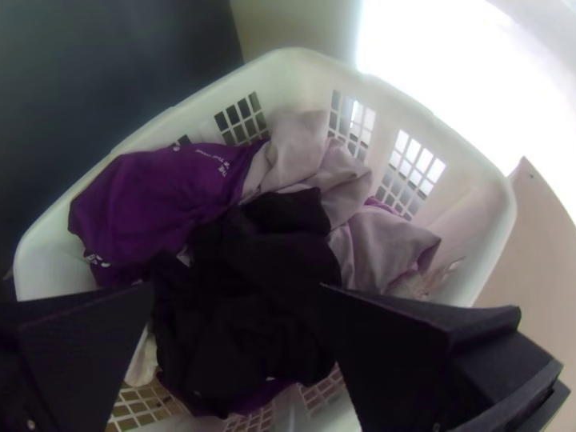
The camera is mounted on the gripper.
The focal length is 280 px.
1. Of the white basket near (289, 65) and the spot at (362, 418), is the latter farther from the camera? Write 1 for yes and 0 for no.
0
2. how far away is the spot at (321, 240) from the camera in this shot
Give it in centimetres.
34
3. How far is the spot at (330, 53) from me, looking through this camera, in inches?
25
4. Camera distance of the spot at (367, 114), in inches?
15
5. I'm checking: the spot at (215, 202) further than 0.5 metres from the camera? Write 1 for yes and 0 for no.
0
